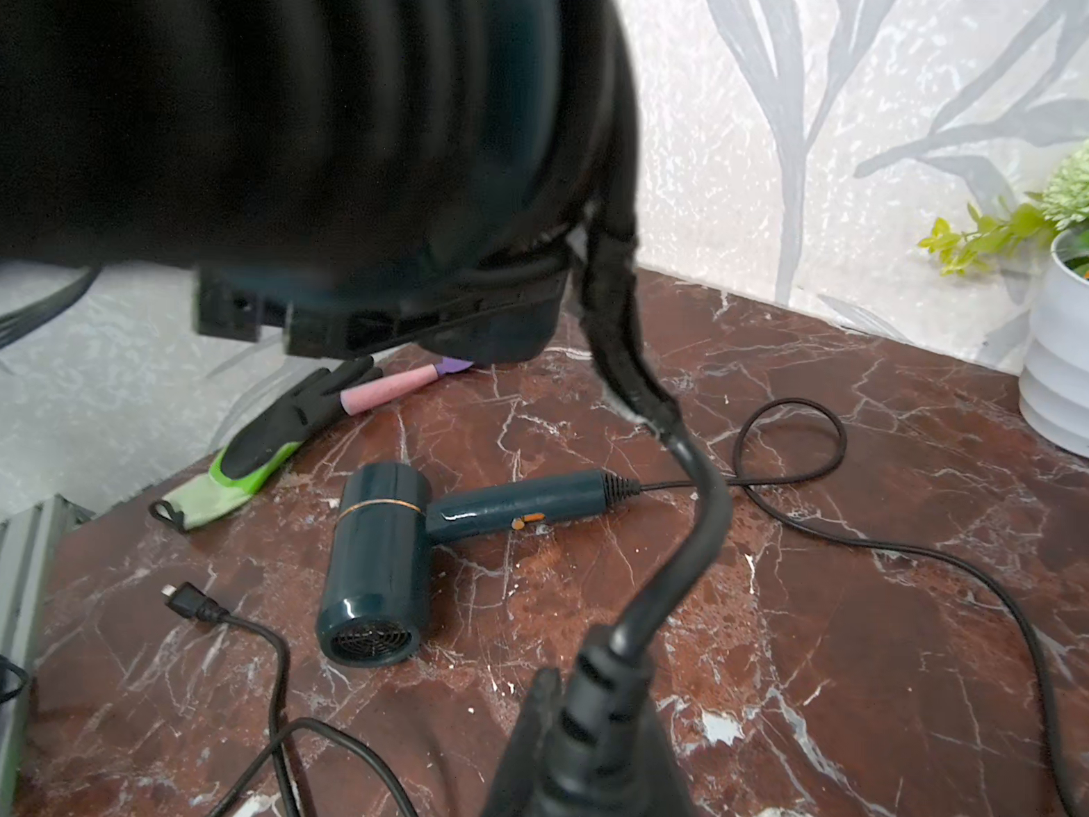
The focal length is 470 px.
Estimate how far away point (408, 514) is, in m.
0.33
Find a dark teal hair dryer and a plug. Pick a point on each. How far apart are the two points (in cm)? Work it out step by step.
Dark teal hair dryer: at (388, 526), depth: about 31.6 cm
Plug: at (194, 606), depth: about 34.9 cm
Offset across the image: about 17.1 cm
Depth offset = 34.9 - 31.6 = 3.3 cm
Total distance = sqrt(offset across the image^2 + depth offset^2) = sqrt(17.1^2 + 3.3^2) = 17.4 cm
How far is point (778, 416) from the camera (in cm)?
40.3
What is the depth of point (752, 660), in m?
0.27
